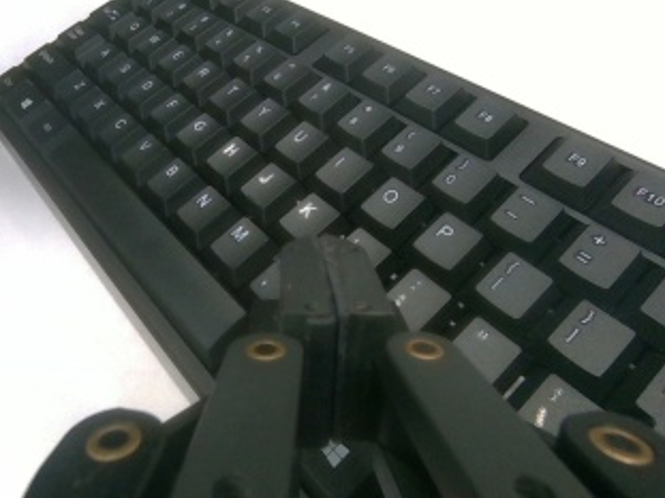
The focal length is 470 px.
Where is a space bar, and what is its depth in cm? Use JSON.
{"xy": [204, 310], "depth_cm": 12.7}
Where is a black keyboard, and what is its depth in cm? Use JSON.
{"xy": [223, 129], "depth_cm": 16.2}
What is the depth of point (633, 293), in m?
0.106
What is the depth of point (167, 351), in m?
0.129
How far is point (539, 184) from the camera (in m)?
0.127
